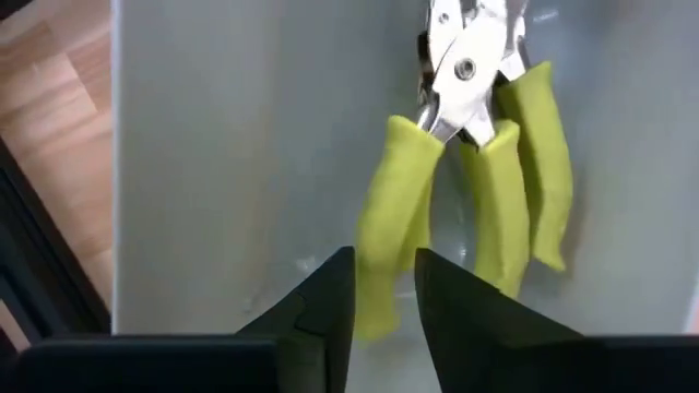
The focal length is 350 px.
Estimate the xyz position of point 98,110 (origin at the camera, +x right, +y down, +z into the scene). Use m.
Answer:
(-0.111, -0.039, 0.153)

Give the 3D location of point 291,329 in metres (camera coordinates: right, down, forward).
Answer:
(-0.010, 0.022, 0.060)

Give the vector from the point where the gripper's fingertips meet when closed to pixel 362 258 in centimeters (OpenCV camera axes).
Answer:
(-0.7, -0.1, 0.0)

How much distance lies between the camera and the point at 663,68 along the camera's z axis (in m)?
0.132

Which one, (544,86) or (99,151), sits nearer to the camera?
(544,86)

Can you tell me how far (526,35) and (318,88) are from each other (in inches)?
3.22

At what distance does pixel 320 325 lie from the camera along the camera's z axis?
62 mm

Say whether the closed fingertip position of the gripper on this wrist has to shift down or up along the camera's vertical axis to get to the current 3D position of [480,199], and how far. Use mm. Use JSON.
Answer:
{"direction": "up", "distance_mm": 19}

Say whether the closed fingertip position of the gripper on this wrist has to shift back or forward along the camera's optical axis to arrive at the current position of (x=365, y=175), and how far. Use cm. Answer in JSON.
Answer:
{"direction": "forward", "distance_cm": 3.5}

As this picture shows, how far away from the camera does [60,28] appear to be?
149 millimetres

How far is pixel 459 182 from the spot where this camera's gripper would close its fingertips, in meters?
0.051

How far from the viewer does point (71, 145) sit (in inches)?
6.15

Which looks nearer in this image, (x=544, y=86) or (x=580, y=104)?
(x=544, y=86)

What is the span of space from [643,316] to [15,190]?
0.274 meters

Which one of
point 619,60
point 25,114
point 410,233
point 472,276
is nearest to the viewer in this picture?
point 472,276

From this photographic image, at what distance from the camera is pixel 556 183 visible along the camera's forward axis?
0.119 metres

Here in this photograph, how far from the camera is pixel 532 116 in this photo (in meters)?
0.113

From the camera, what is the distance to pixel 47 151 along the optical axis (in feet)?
0.515

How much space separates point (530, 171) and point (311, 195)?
0.272 ft

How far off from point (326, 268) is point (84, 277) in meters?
0.140

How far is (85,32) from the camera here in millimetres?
148

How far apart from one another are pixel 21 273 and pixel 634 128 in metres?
0.256

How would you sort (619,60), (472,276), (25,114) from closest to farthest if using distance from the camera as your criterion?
(472,276)
(619,60)
(25,114)

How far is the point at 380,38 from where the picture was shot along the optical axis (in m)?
0.136

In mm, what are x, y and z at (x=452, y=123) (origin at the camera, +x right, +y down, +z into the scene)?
(30, -23, 106)

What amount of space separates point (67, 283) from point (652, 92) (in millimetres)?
255
